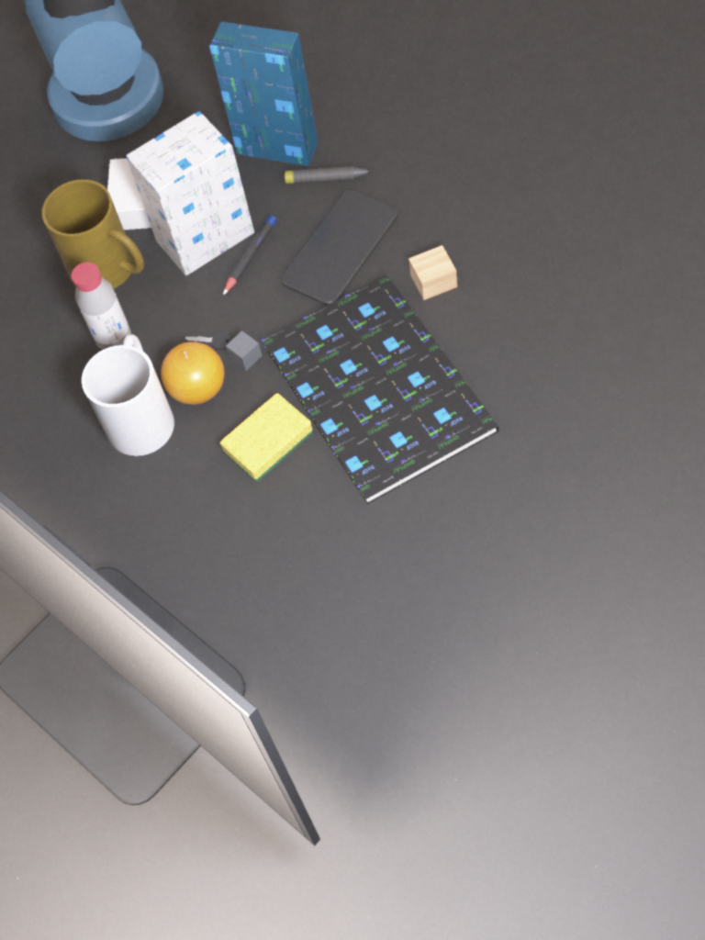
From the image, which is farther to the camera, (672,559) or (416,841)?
(672,559)

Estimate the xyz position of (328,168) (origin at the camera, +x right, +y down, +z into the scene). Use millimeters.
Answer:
(-29, -363, 1704)

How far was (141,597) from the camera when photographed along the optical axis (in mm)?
1463

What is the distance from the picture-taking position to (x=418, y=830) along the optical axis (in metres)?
1.331

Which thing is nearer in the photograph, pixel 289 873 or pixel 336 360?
pixel 289 873

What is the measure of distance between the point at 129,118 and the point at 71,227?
0.184 metres

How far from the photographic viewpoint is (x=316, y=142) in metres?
1.736

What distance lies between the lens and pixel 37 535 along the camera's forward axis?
3.301ft

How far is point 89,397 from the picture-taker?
1.474 meters

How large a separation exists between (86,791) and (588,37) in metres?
1.099

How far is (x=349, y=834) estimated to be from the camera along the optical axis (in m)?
1.336

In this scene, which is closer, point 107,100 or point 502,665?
point 502,665

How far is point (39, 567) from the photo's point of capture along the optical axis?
1142 mm

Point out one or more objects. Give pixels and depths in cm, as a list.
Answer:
- sponge (266, 437): 152.2 cm
- block (432, 273): 159.4 cm

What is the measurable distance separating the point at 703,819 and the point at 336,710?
36.1 cm

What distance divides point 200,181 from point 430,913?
0.808 metres

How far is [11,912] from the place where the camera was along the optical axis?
1.333m

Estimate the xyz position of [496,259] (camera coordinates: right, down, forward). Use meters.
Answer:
(0.166, -0.243, 1.634)
